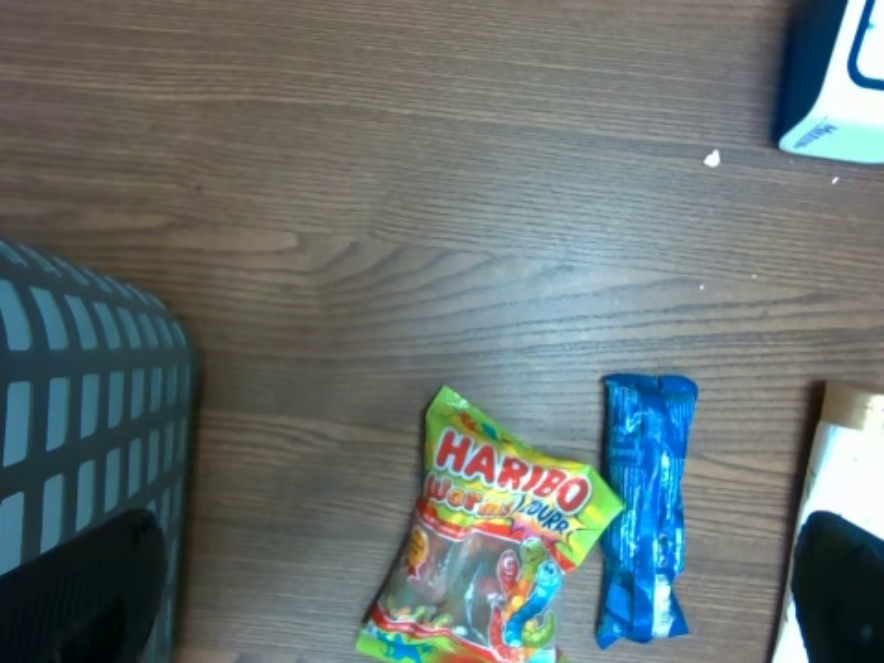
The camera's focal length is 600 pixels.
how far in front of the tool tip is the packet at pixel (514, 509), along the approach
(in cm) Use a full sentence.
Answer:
The forward distance from the fingertips along the gripper's pointing direction to the packet at pixel (514, 509) is 21.7 cm.
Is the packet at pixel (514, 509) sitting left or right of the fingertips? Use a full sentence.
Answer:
To bring the tool in line with the packet at pixel (514, 509), nudge it right.
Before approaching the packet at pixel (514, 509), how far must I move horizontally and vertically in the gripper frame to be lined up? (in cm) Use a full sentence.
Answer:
The alignment correction needed for the packet at pixel (514, 509) in gripper coordinates is 2.8 cm right and 19.1 cm down.
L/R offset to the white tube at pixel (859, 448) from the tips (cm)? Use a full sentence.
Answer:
The lateral move that lines the hand up with the white tube at pixel (859, 448) is 24.8 cm right.
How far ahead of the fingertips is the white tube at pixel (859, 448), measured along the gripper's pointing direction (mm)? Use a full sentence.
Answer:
Only counting the approach direction, the white tube at pixel (859, 448) is forward of the fingertip plane by 237 mm.
